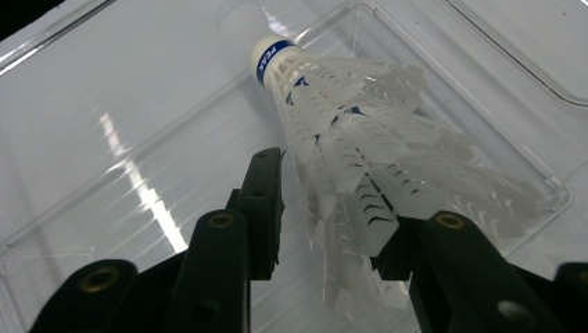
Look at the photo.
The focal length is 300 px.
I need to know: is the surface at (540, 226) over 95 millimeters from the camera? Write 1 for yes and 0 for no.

1

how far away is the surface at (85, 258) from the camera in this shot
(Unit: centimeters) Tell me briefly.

The estimated depth of the surface at (85, 258) from the camera is 15.5 centimeters.

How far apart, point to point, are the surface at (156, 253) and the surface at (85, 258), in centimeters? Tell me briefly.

From the surface at (156, 253) to the surface at (85, 258) it is 3.9 centimeters.

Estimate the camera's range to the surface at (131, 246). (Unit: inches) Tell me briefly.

The range from the camera to the surface at (131, 246) is 6.1 inches.

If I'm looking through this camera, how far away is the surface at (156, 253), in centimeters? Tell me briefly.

The z-distance from the camera to the surface at (156, 253) is 15.1 centimeters.

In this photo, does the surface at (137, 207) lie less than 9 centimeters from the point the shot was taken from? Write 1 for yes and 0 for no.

0

